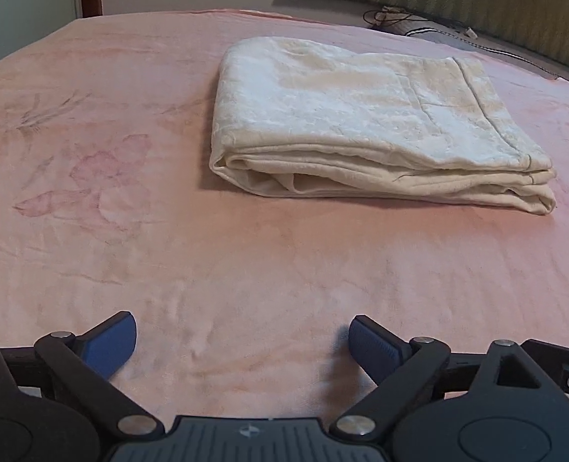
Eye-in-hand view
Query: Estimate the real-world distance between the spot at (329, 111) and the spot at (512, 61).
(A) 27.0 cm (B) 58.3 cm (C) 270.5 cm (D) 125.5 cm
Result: D
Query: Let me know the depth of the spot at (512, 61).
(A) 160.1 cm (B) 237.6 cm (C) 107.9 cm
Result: C
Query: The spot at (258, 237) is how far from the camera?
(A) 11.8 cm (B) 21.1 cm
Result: B
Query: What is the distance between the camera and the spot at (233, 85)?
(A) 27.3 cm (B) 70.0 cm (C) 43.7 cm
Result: A
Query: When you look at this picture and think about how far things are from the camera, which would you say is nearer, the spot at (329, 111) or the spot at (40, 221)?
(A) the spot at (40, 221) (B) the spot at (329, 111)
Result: A
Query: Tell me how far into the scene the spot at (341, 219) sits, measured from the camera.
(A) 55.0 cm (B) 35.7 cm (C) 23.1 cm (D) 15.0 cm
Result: C
